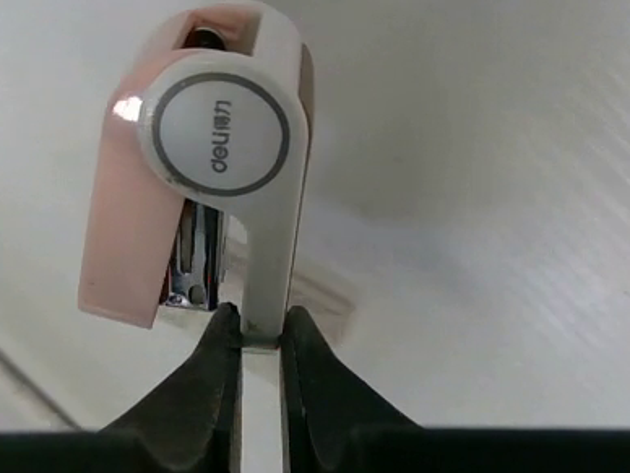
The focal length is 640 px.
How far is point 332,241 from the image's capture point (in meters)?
0.18

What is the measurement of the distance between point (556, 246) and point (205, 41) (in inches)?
3.87

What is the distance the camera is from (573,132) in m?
0.14

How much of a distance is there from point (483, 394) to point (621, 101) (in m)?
0.09

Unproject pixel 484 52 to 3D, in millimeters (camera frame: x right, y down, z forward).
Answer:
(37, -40, 140)

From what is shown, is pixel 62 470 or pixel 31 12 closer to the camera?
pixel 62 470

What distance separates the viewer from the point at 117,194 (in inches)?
4.14

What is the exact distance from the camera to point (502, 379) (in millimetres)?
181

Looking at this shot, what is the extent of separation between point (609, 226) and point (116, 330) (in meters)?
0.17

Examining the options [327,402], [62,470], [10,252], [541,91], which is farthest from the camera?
[10,252]

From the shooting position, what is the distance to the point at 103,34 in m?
0.17

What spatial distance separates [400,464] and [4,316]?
10.09 inches

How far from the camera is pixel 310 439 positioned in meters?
0.08

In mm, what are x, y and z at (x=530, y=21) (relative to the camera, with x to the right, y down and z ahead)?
(44, -44, 134)

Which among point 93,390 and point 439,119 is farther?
point 93,390

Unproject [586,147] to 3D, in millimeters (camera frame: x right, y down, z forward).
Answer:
(59, -20, 142)

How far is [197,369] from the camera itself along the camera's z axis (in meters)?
0.10

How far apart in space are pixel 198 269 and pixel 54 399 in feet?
0.62

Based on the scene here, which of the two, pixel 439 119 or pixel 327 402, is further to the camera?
pixel 439 119

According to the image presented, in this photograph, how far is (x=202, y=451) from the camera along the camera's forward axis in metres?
0.07

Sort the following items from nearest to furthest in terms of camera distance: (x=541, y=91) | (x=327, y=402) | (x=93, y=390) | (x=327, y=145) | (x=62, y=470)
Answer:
(x=62, y=470) → (x=327, y=402) → (x=541, y=91) → (x=327, y=145) → (x=93, y=390)

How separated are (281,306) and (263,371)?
0.10 m

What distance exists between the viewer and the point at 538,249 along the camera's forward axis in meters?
0.16
